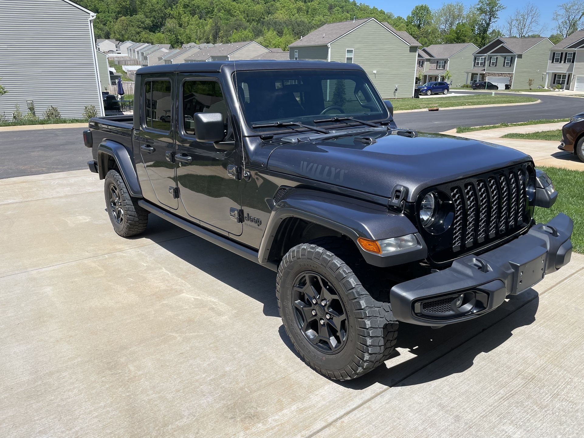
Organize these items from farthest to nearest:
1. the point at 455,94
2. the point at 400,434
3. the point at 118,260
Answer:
the point at 455,94
the point at 118,260
the point at 400,434

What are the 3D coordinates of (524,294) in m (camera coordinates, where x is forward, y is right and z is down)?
(4.32, 2.06, 0.67)

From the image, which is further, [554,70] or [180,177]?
[554,70]

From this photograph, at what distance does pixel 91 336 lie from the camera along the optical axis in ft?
12.4

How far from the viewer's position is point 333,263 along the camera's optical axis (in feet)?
9.55

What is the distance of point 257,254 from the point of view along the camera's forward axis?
380 centimetres

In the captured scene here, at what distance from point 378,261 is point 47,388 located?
227 cm

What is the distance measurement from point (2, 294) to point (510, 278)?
170 inches

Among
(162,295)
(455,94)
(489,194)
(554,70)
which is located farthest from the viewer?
(554,70)

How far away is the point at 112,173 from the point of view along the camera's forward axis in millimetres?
5926

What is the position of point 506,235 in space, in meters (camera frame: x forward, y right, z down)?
(3.41, 1.50, 0.12)

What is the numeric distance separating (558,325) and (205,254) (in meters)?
3.47

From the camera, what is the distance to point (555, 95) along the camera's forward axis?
166 ft

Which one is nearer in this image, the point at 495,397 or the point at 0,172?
the point at 495,397

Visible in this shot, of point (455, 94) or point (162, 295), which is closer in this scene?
point (162, 295)

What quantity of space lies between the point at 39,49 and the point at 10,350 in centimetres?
2490

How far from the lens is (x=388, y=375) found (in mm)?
3248

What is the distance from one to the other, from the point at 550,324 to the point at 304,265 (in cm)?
213

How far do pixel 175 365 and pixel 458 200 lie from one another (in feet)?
7.16

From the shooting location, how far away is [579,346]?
11.4 ft

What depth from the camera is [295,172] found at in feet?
11.0

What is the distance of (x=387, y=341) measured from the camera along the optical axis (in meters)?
2.88

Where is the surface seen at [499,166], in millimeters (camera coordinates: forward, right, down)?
(3240, 1376, -348)
